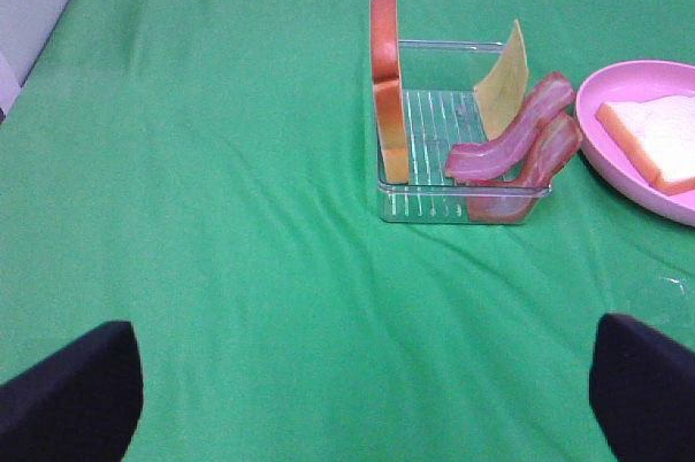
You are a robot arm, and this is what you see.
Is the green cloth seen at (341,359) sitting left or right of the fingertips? Left!
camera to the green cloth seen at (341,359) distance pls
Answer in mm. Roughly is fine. That's 384 millimeters.
